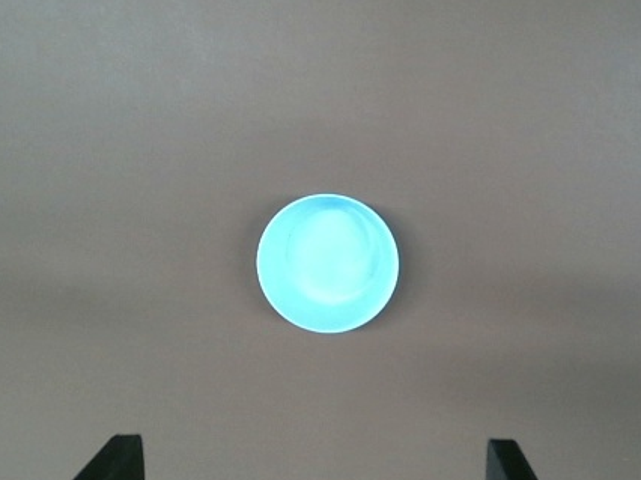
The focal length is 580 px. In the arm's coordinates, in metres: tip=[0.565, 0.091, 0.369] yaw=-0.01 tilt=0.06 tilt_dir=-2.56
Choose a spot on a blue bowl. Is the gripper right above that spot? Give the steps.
Blue bowl: at (327, 249)
Where the gripper would land: (363, 245)
Gap right in the image ~ -0.033 m
Gap up in the image ~ -0.003 m
Image right, in the arm's axes = (cos(yaw), sin(yaw)) = (cos(-0.01), sin(-0.01)) = (1.000, -0.010)
Image up, in the arm's axes = (-sin(yaw), cos(yaw)) = (0.010, 1.000)
Move = gap right * image right + gap up * image up = -0.033 * (1.000, -0.010) + (-0.003) * (0.010, 1.000) = (-0.033, -0.003) m
Goal = tip + move = (0.565, 0.091) + (-0.033, -0.003) = (0.532, 0.088) m
Length of the move = sqrt((-0.033)**2 + (-0.003)**2) = 0.033 m
Lined up (within 0.02 m)? 0.033 >= 0.02, so no
